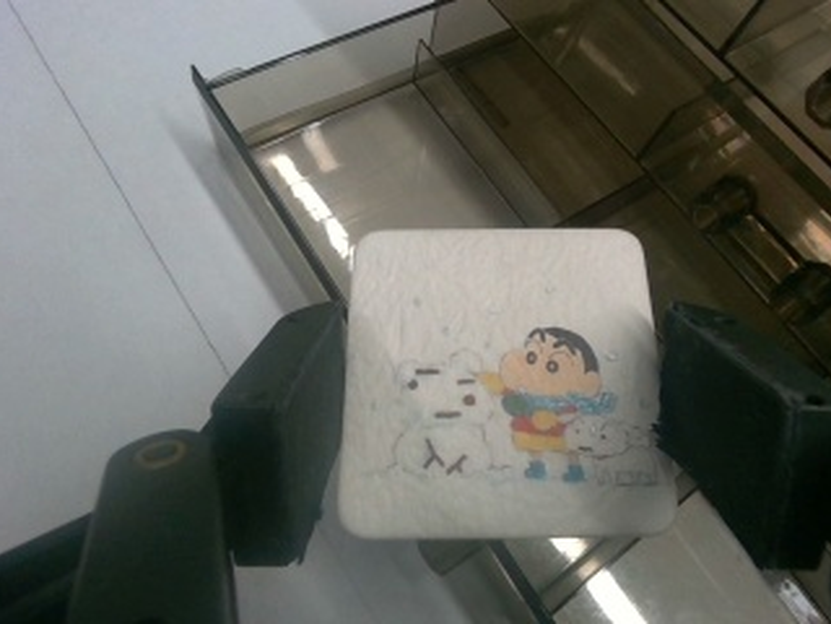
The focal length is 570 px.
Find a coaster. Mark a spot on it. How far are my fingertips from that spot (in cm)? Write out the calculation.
Where the fingertips would meet: at (498, 344), depth ≈ 11.2 cm
Coaster: at (497, 448), depth ≈ 8.4 cm
Ahead = object depth - fingertip depth = 8.4 - 11.2 = -2.8 cm
Right of the fingertips ≈ -0.2 cm
Down from the fingertips ≈ 1.4 cm
Straight-line distance = √(ahead² + right² + down²) = √((-2.8)² + (-0.2)² + 1.4²) = 3.1 cm
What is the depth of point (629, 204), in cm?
17.6
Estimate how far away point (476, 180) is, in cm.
17.4
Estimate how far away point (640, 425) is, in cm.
8.5
